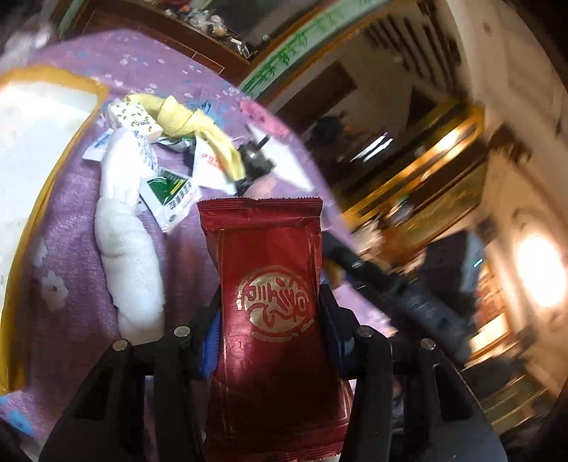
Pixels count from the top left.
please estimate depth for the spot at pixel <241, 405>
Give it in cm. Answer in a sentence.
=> Measured from the camera, the spot at pixel <241, 405> is 6.9cm away.
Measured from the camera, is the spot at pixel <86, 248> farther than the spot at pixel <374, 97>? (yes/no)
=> No.
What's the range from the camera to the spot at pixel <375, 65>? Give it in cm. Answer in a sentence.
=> The camera's distance to the spot at pixel <375, 65> comes out to 259.0cm.
